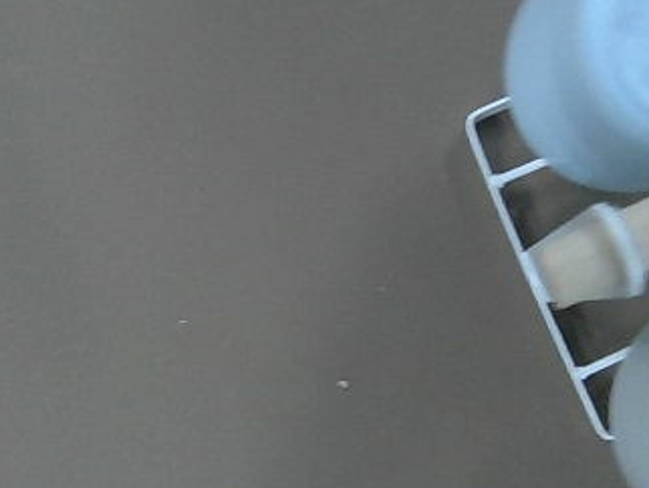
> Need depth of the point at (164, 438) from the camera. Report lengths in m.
It's 0.359 m away.
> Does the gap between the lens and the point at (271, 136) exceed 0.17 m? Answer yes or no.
Yes.
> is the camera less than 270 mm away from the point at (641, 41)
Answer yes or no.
Yes.
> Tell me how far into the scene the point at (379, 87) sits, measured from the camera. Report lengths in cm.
It's roughly 35.7 cm from the lens.
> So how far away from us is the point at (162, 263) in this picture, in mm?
Roughly 364 mm from the viewpoint.
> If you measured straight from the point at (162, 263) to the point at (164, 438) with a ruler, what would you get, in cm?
Just about 6.7 cm.
